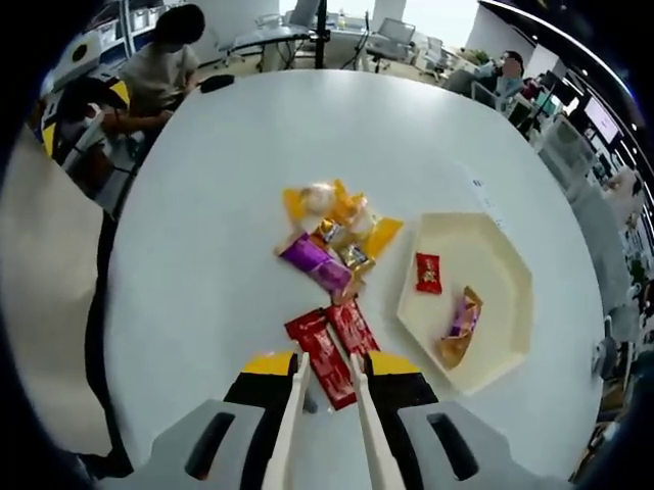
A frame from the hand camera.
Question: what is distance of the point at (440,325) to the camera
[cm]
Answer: 19.2 centimeters

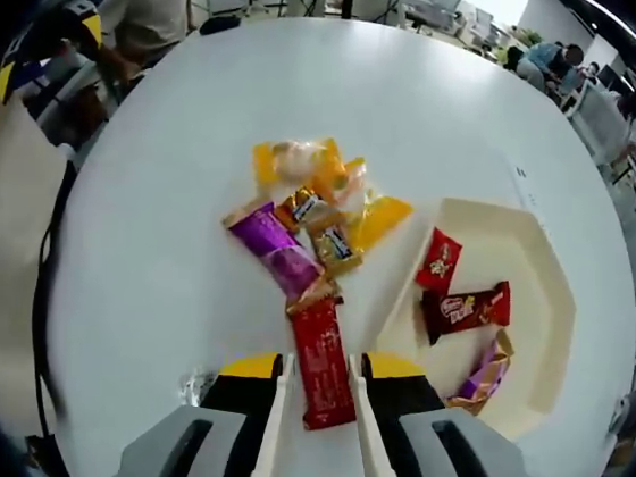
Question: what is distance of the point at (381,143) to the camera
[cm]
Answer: 21.7 centimeters

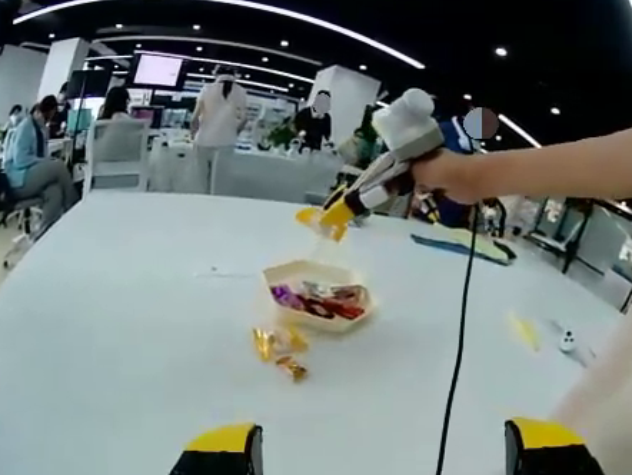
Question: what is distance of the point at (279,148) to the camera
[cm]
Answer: 322.4 centimeters

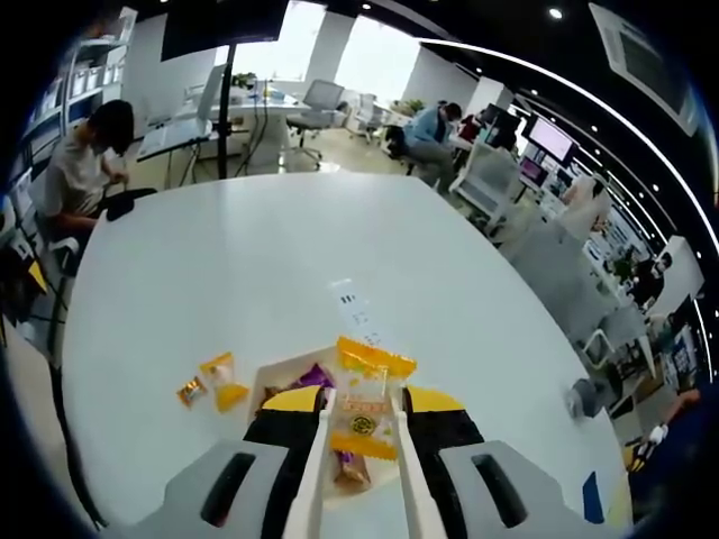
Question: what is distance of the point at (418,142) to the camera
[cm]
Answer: 195.9 centimeters

